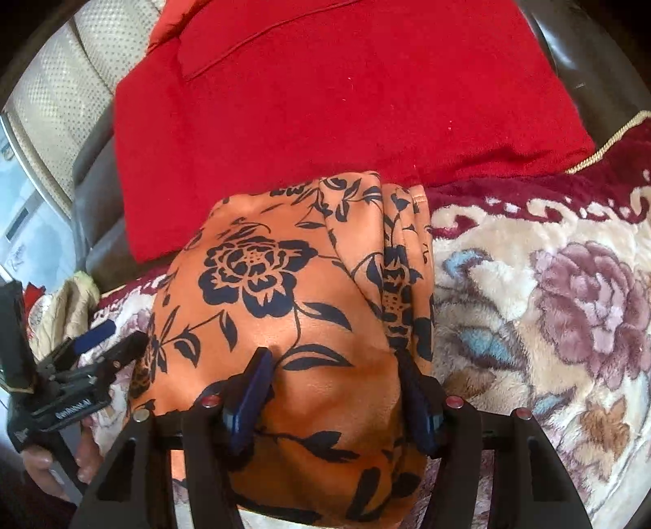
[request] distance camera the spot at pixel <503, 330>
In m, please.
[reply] about 0.112 meters
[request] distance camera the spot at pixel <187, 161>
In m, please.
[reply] about 0.309 meters
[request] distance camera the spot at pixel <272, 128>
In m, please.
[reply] about 0.262 meters
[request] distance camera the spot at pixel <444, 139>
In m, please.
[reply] about 0.209 meters
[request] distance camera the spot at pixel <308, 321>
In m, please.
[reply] about 0.104 meters
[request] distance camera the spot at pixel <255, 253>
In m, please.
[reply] about 0.136 meters
